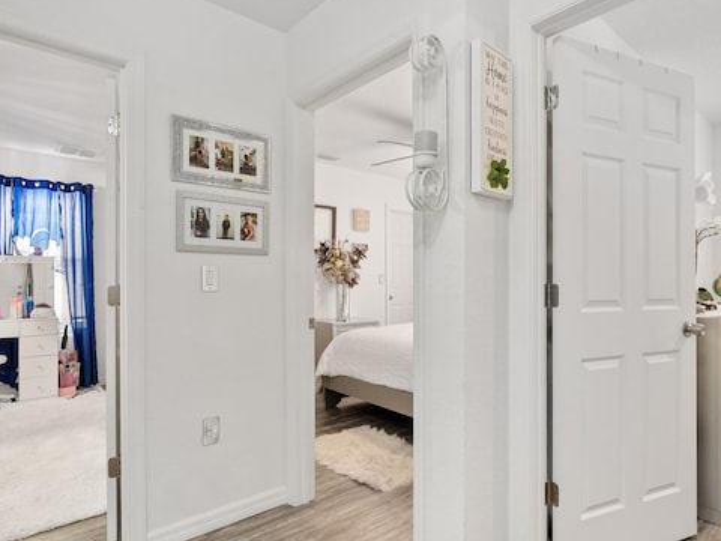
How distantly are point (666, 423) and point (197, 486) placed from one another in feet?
6.72

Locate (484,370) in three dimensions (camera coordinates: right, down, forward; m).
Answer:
(0.44, 0.36, 1.66)

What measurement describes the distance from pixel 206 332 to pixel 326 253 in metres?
3.30

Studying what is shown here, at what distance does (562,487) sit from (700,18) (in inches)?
96.1

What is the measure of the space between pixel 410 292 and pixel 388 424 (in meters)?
2.79

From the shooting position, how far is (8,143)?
4.70 metres

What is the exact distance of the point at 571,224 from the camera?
1.75m

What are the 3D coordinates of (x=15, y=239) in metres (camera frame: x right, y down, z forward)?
(-3.46, -0.30, 4.87)

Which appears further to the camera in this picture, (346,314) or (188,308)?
(346,314)

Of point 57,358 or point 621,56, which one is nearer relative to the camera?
point 621,56

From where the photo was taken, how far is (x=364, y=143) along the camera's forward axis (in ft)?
15.5

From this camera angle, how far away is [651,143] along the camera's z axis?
194 cm

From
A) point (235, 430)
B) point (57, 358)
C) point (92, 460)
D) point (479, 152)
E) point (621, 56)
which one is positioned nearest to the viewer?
point (479, 152)

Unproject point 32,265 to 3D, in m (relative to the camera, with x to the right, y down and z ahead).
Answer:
(-3.34, -0.05, 4.93)

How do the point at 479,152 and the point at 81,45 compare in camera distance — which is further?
the point at 81,45

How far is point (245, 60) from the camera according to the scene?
2.37 meters

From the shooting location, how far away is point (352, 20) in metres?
2.11

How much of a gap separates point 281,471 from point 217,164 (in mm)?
1554

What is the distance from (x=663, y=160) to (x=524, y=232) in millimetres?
785

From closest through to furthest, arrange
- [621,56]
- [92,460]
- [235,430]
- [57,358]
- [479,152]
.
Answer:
[479,152] < [621,56] < [235,430] < [92,460] < [57,358]

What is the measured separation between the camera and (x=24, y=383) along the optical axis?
183 inches

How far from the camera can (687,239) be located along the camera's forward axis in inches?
79.5

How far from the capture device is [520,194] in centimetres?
173
